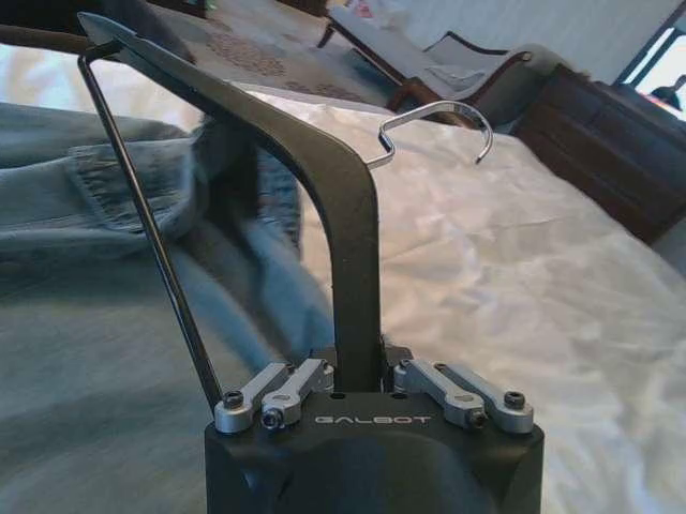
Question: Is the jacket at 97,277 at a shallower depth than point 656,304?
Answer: yes

